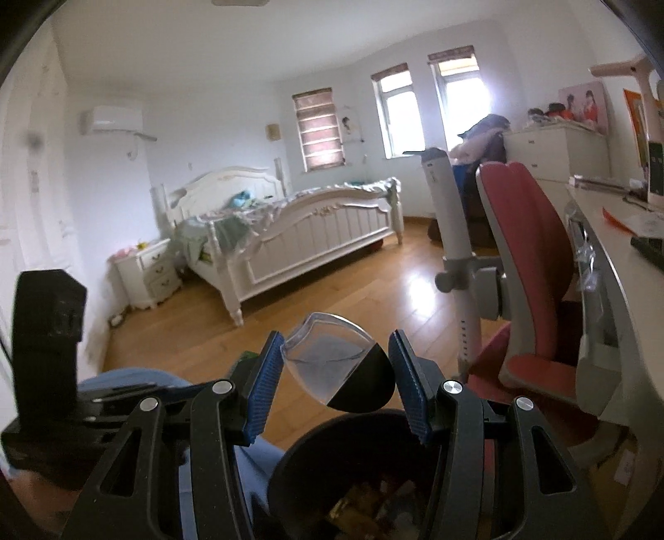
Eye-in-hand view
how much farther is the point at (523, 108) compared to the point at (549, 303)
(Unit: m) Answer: 1.45 m
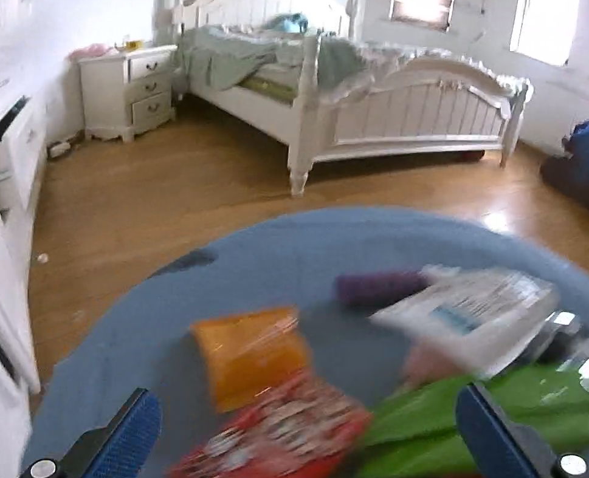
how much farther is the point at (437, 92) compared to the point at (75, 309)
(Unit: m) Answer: 0.84 m
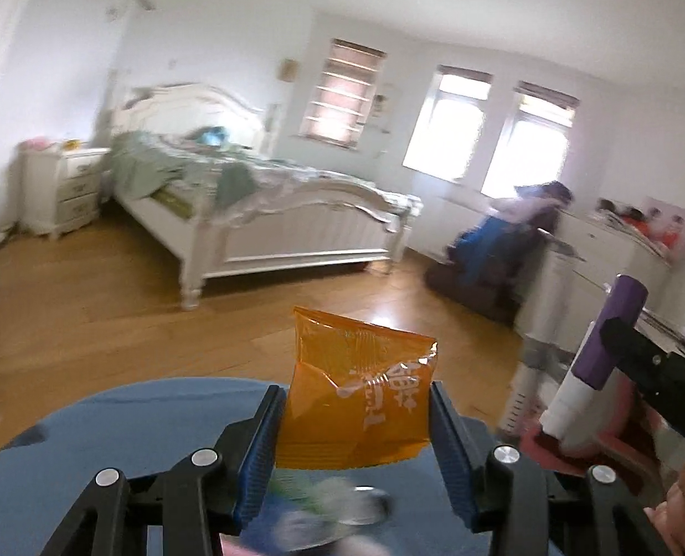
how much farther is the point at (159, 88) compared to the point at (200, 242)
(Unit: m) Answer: 1.14 m
